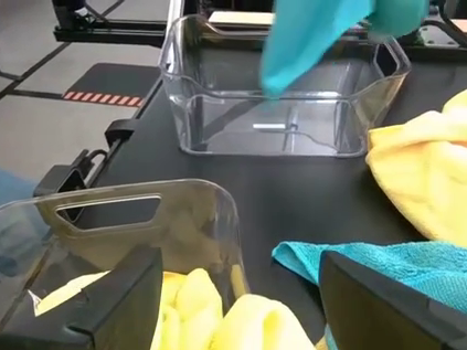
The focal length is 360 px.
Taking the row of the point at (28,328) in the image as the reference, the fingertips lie above it.
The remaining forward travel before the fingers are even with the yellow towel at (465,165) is 19.6 cm.
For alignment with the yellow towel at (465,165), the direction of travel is right.
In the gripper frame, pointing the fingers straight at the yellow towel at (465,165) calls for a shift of 20.4 cm to the right and 2.1 cm down.
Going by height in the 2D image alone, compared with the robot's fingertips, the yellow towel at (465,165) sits higher.
